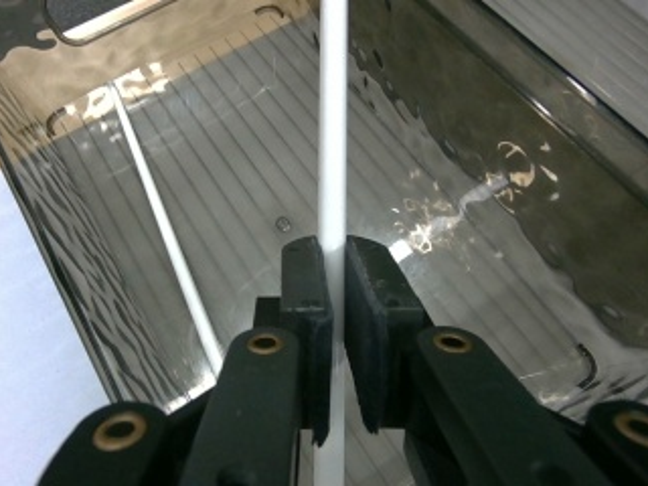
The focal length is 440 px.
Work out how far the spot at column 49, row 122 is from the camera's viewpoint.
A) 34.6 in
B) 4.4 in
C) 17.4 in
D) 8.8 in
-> D
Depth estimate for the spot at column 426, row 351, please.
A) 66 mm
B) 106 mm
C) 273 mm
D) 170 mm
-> A
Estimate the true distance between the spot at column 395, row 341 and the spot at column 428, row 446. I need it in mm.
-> 16 mm
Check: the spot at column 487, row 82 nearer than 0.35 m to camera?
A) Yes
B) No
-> A
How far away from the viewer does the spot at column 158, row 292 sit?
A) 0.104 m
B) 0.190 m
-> B
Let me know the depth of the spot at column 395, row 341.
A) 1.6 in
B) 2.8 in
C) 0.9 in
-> B
